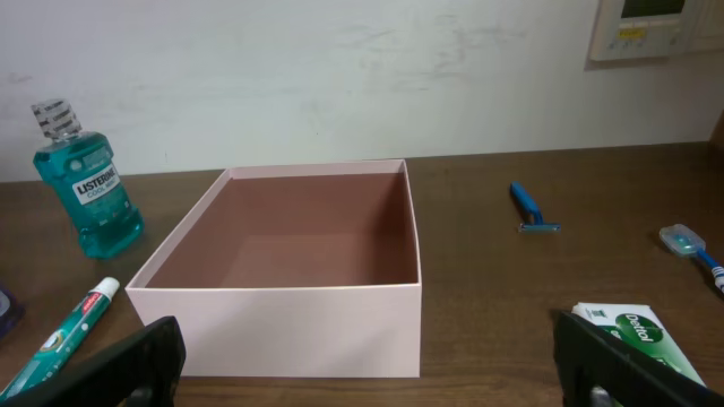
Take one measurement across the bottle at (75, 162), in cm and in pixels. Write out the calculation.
Physical size ≈ 17.8 cm
Endpoints: (43, 102), (123, 249)
Apparent size = √((123 - 43)² + (249 - 102)²) = 167 px
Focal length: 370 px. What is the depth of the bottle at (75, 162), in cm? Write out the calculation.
Distance = focal length · physical size / apparent size = 370 · 17.8 / 167 = 39.4 cm
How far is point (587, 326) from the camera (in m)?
0.08
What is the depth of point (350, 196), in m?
0.41
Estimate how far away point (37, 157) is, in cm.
37.1
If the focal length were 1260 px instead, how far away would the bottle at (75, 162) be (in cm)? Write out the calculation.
Distance = focal length · physical size / apparent size = 1260 · 17.8 / 167 = 134.3 cm
